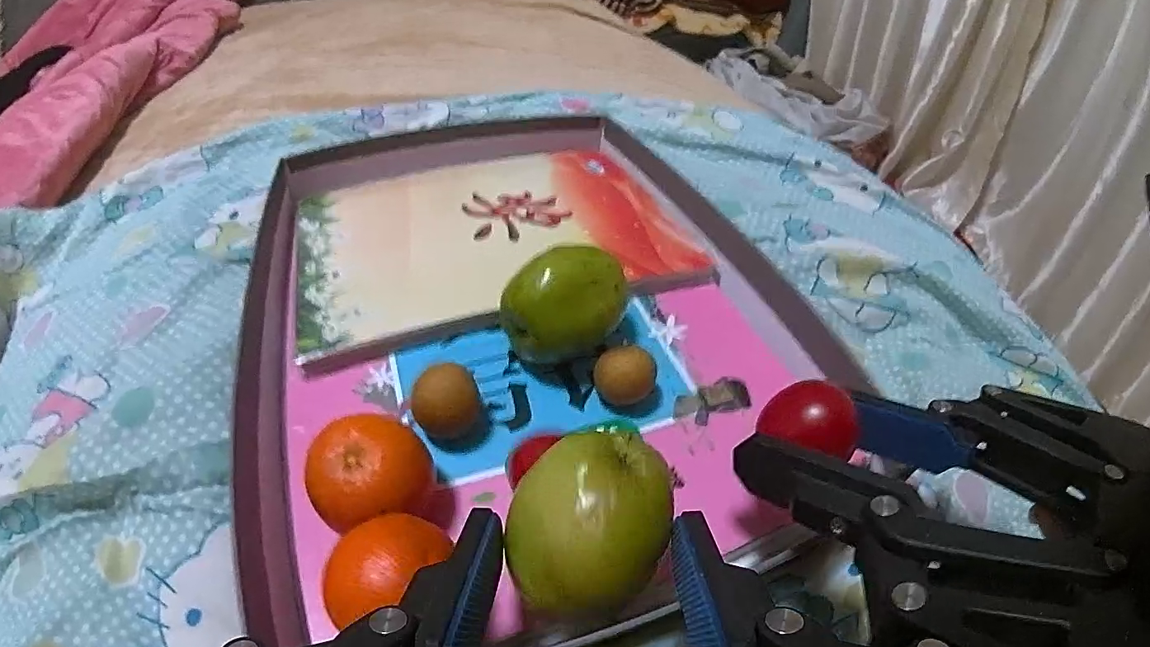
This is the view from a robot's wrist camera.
Hauling the cherry tomato located at <813, 414> over to the brown fruit located at <625, 370>, which side of the cherry tomato located at <813, 414> is the trailing side, left or right?
right
Suppose the robot is aiming for the cherry tomato located at <813, 414> but is positioned above the brown fruit located at <625, 370> by mistake. To fix this, should it move right or left?
right
